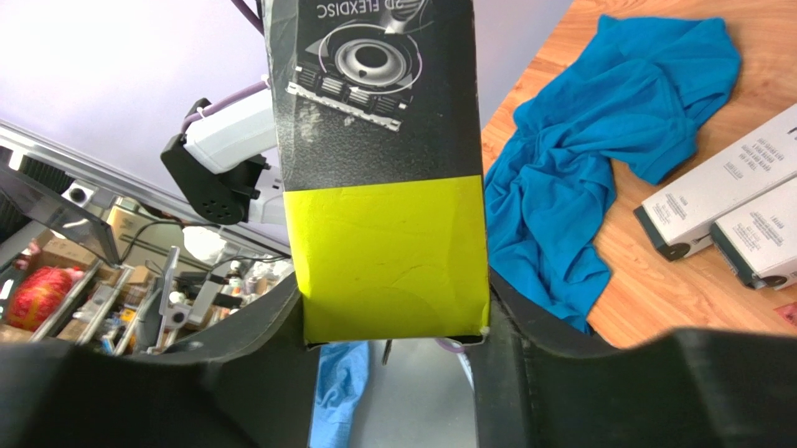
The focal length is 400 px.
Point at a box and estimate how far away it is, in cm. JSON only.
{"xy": [372, 58], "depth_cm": 9.7}
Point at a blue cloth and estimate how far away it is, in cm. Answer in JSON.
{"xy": [624, 107], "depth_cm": 47.2}
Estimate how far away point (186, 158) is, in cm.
42.0
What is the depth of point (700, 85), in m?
0.420
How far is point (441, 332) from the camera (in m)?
0.106
